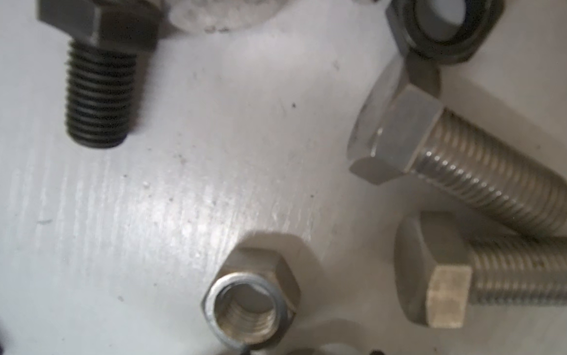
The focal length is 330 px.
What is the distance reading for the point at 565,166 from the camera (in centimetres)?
8.1

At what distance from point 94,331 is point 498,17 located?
14.0 cm

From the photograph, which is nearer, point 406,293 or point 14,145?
point 406,293

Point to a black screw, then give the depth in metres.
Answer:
(100, 55), 0.077 metres

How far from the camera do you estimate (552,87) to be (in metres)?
0.08

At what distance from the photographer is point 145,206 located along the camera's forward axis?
0.325 ft

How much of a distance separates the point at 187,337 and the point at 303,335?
0.126 feet

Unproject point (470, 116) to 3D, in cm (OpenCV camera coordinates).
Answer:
(4.8, -1.5, 8.2)

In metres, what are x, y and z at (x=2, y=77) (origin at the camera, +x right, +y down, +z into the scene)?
(-0.077, -0.025, 0.096)

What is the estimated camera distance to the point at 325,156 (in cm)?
8.9

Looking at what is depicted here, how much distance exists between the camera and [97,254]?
4.12 inches

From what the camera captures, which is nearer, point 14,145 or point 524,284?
point 524,284

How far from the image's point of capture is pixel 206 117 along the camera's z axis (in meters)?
0.09

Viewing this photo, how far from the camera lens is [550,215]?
0.07m

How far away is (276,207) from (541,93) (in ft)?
0.24

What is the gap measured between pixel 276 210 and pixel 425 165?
0.04m

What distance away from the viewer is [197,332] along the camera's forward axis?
0.352 ft
